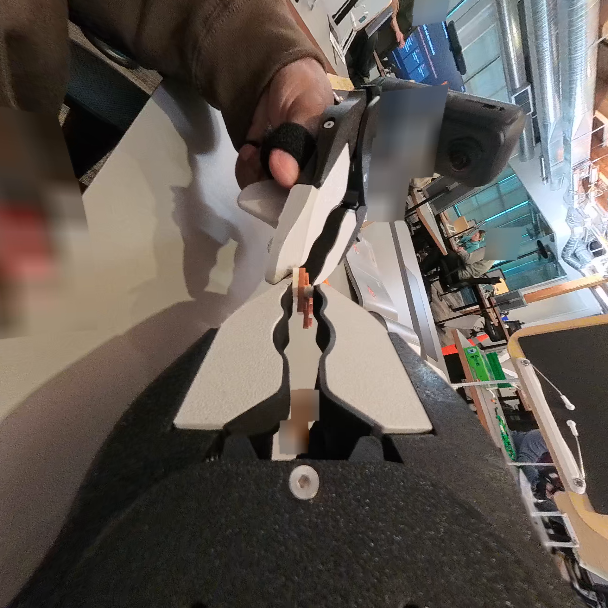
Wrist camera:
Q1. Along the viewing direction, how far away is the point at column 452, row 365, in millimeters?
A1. 1750 millimeters.

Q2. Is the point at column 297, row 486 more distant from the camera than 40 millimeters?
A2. Yes.

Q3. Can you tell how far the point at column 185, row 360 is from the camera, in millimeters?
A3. 81 millimeters.

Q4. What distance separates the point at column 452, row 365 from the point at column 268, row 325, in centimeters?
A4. 199.3 centimeters.

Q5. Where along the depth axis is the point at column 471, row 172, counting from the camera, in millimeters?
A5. 168 millimeters.

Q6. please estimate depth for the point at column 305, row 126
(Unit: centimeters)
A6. 16.3 centimeters.

